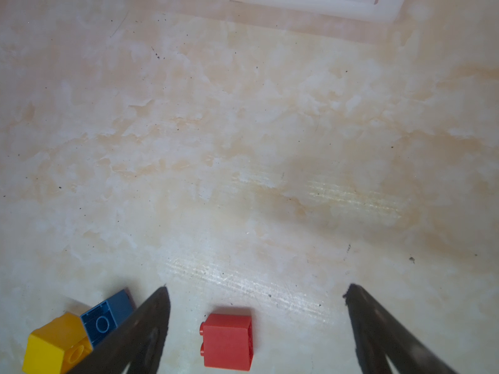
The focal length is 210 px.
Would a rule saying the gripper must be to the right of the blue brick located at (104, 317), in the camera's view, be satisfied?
Yes.
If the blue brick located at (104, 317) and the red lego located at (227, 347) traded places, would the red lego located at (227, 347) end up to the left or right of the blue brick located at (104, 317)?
Left.
